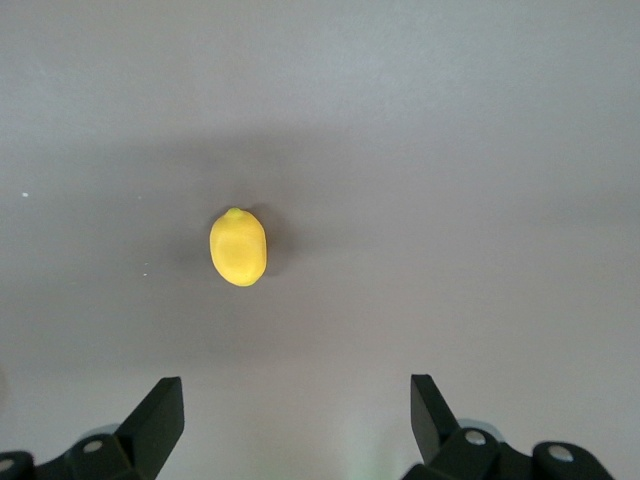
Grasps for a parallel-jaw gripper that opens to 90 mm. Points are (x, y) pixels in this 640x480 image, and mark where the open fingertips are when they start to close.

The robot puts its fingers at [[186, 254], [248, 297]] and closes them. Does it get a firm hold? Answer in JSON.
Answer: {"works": false, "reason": "slips"}

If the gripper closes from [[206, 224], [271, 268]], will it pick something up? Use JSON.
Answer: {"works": true}

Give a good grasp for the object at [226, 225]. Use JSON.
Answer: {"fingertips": [[207, 246], [276, 244]]}

